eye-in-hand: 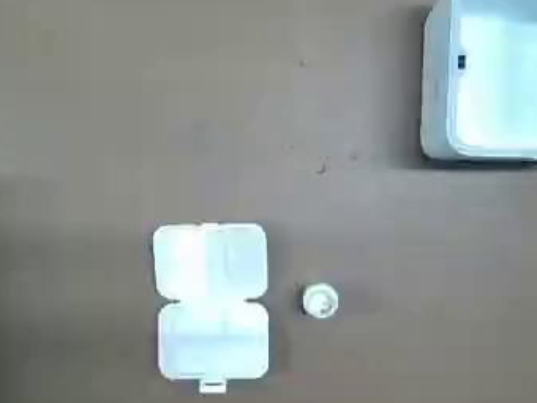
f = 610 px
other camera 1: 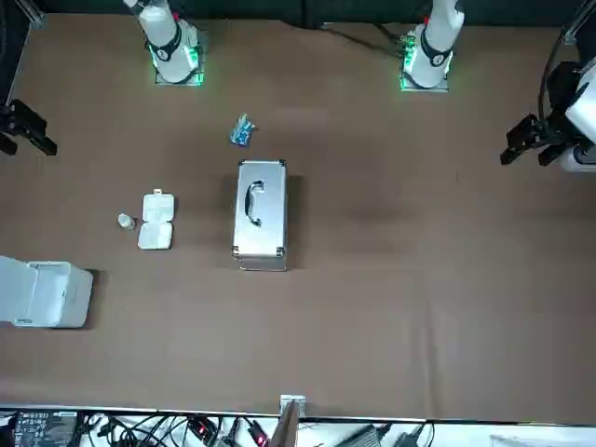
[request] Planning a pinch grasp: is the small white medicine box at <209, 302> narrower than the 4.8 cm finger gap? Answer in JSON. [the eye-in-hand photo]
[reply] {"answer": false}
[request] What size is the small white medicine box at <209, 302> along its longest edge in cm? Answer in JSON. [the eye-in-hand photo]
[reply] {"answer_cm": 16.4}
